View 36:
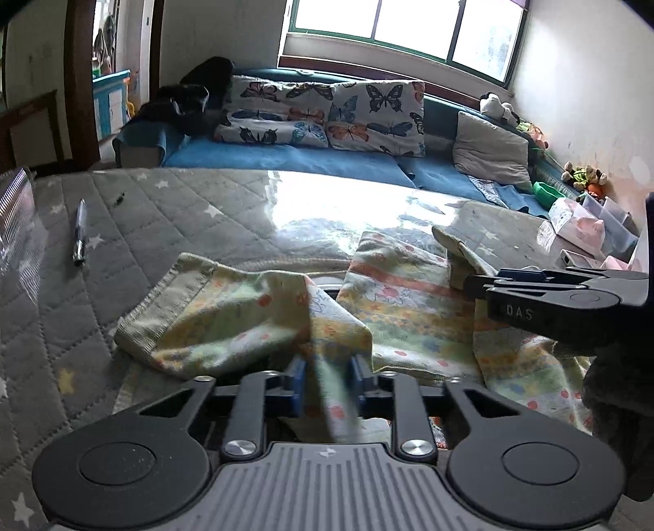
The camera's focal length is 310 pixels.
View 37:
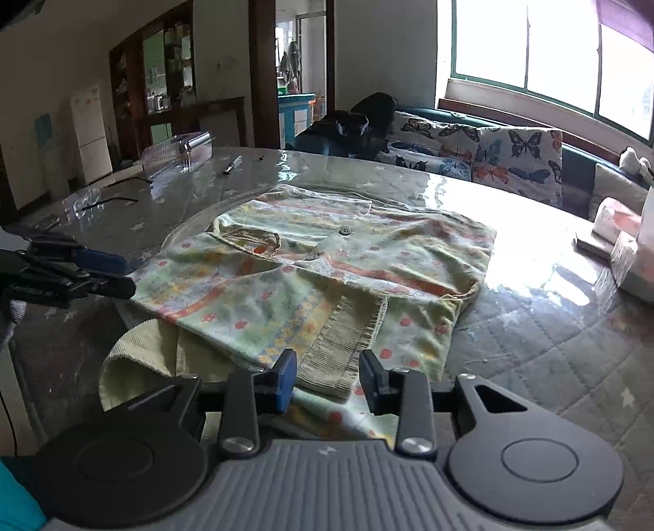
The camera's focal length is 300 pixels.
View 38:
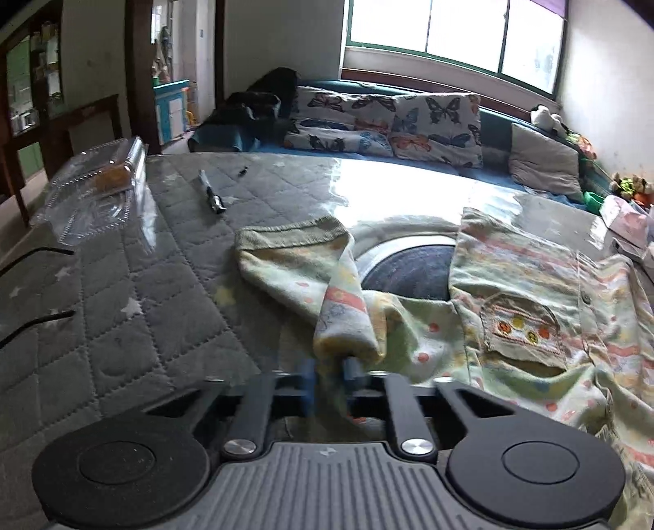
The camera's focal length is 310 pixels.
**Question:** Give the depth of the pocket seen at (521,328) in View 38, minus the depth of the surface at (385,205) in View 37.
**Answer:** -0.207 meters

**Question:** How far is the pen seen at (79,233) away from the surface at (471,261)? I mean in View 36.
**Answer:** 0.390 meters

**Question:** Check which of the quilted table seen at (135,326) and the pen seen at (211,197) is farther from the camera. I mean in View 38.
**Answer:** the pen

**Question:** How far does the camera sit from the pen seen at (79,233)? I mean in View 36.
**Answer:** 0.238 meters

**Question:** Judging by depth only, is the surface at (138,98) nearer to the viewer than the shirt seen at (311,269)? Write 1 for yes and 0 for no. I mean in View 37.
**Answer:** 0

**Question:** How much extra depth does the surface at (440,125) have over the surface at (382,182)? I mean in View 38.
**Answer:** 1.124 meters

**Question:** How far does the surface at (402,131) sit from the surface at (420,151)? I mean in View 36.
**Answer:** 0.163 meters

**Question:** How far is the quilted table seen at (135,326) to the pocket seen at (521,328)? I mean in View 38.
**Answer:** 0.301 meters

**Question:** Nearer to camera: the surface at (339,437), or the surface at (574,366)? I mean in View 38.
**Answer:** the surface at (339,437)

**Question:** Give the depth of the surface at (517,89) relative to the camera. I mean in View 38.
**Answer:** 1.896 meters

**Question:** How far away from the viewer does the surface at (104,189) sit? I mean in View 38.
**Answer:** 0.257 meters

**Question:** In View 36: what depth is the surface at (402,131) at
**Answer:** 1.561 meters

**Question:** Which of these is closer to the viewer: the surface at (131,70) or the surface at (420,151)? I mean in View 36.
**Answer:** the surface at (420,151)

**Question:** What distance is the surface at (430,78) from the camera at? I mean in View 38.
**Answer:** 1.986 meters

